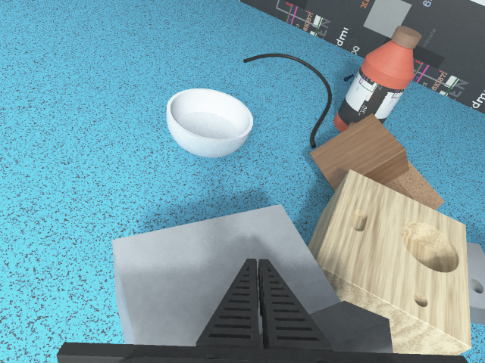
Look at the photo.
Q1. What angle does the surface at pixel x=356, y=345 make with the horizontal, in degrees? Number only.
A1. 42

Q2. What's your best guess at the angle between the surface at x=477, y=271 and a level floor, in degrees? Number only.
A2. 0

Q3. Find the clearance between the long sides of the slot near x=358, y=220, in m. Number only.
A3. 0.012

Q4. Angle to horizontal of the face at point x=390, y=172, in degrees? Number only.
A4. 90

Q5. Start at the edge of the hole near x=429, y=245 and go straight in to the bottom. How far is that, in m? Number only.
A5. 0.022

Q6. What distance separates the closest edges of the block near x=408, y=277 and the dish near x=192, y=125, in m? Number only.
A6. 0.113

